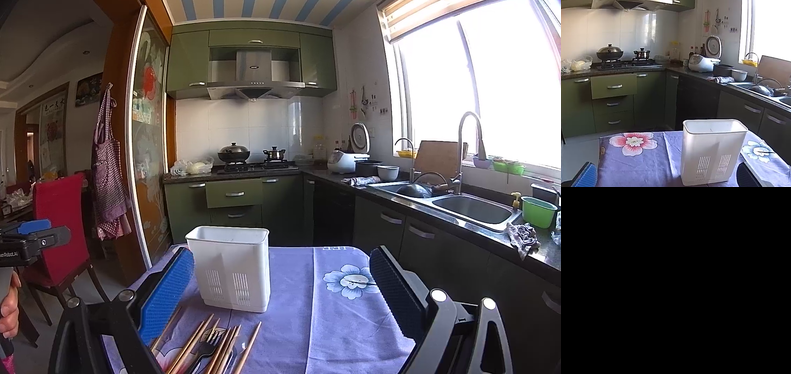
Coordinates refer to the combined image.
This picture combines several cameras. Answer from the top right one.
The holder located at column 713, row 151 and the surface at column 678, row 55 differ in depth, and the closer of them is the holder located at column 713, row 151.
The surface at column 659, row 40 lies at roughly 2.43 m from the camera.
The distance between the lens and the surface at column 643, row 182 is 0.37 m.
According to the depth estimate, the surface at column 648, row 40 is 2.33 m from the camera.
